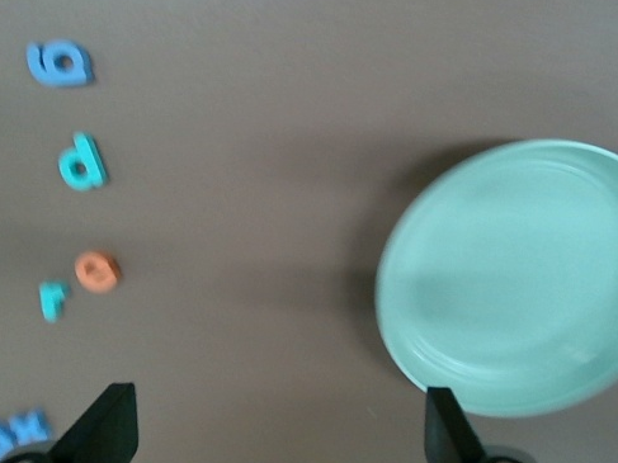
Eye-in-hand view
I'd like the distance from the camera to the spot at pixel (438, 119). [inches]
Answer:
About 12 inches.
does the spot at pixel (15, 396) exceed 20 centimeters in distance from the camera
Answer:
Yes
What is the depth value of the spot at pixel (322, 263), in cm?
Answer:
Roughly 34 centimeters.
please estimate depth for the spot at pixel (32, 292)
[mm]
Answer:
Estimated at 348 millimeters.
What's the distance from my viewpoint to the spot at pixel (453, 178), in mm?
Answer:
295 millimeters.
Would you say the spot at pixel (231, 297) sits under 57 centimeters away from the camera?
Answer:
Yes
